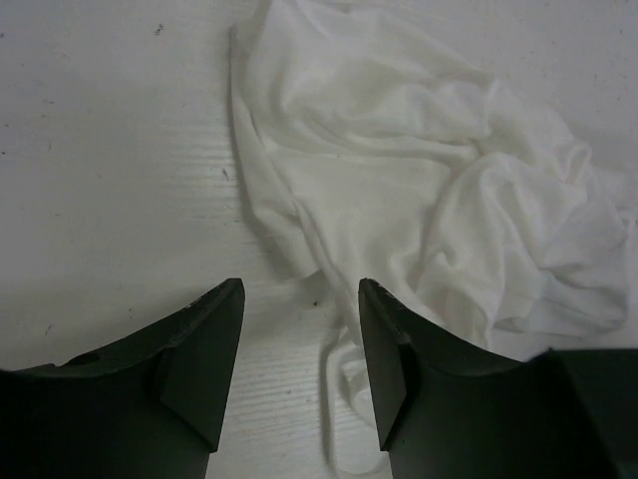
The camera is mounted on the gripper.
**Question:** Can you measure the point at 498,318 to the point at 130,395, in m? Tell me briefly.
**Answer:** Roughly 0.219 m.

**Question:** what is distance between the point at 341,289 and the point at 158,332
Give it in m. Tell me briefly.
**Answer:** Straight line: 0.108 m.

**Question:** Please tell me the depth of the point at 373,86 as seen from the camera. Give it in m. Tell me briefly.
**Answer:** 0.198 m or so.

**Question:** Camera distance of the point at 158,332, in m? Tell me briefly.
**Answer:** Estimated at 0.093 m.

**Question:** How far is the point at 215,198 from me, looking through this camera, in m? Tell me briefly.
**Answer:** Close to 0.170 m.

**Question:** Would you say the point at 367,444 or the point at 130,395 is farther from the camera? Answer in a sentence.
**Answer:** The point at 367,444 is more distant.

